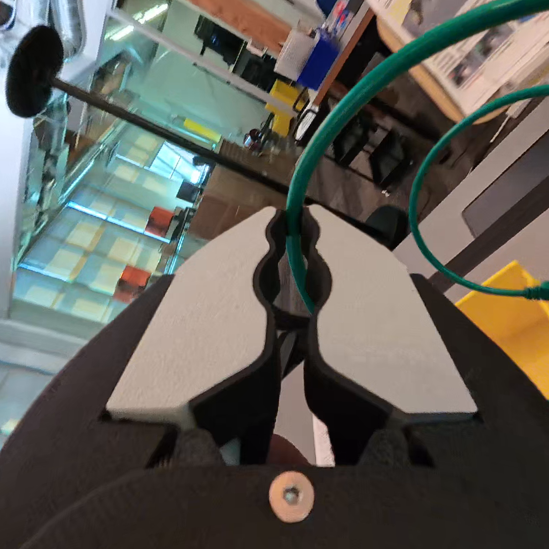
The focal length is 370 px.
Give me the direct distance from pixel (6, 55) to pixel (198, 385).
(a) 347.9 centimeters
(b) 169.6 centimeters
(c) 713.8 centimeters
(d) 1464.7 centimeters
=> (a)
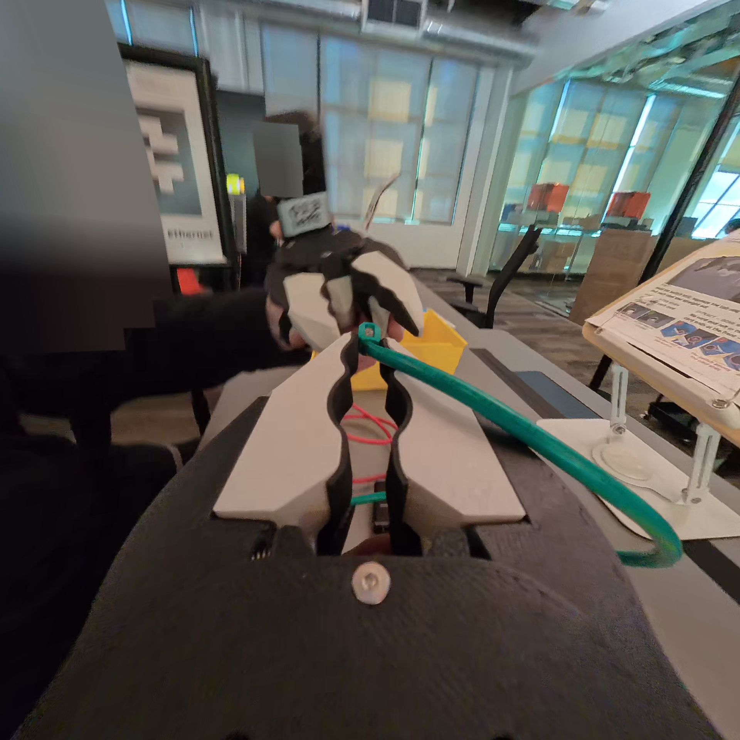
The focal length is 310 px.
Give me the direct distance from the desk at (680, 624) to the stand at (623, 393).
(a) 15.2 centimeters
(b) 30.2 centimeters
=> (b)
